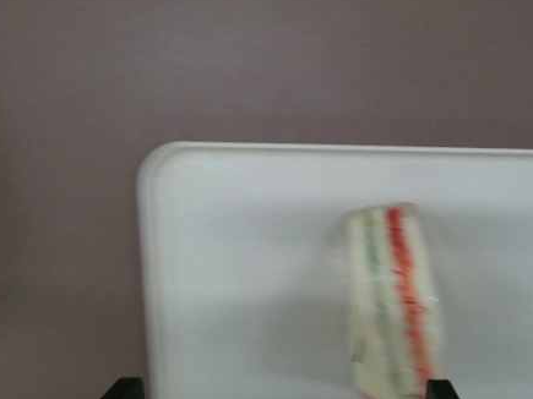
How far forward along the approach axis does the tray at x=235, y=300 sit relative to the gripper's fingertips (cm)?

about 20.5 cm

